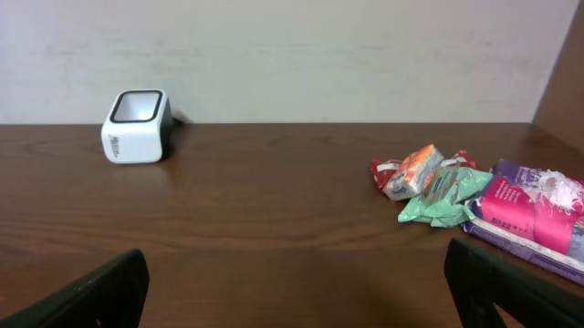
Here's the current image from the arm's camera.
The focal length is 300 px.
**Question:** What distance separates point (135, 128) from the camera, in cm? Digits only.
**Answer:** 44.4

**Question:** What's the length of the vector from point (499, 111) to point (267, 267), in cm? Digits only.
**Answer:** 59.2

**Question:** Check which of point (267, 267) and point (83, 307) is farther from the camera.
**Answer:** point (267, 267)

